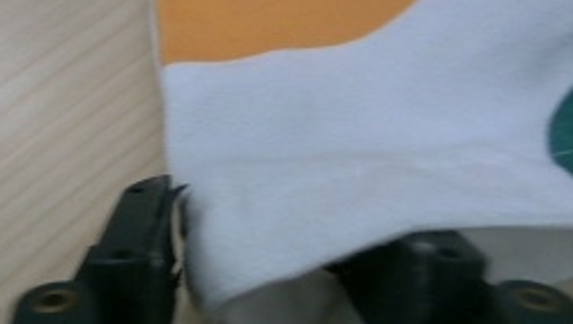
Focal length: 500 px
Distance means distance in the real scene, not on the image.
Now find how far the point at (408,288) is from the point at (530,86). 3 in.
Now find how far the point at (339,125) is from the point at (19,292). 4 in.
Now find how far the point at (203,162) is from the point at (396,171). 2 in.
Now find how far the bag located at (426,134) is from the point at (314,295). 2 in.
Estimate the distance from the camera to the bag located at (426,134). 5 in.
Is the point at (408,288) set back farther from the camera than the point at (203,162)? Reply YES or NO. NO.
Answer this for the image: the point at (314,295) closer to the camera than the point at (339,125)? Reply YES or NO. YES.
